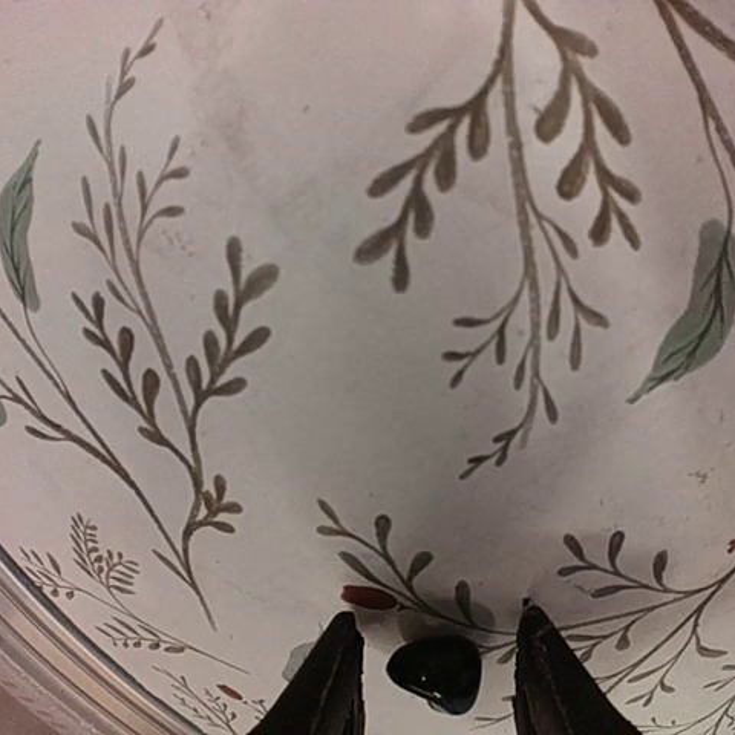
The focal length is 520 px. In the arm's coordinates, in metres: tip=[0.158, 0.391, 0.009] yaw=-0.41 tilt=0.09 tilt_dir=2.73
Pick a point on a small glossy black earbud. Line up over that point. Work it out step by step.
Small glossy black earbud: pixel (437, 671)
Going straight down, the gripper lands at: (437, 631)
Gap right in the image ≈ 0.001 m
Gap up in the image ≈ -0.004 m
Image right, in the arm's axes = (cos(yaw), sin(yaw)) = (cos(-0.41), sin(-0.41)) = (0.917, -0.399)
Image up, in the arm's axes = (-sin(yaw), cos(yaw)) = (0.399, 0.917)
Move = gap right × image right + gap up × image up = 0.001 × (0.917, -0.399) + (-0.004) × (0.399, 0.917) = (-0.001, -0.004) m
Target = tip + move = (0.158, 0.391) + (-0.001, -0.004) = (0.157, 0.387) m
Distance to move = √((-0.001)² + (-0.004)²) = 0.004 m
Lined up before moving (within 0.02 m)? 0.004 < 0.02, so yes
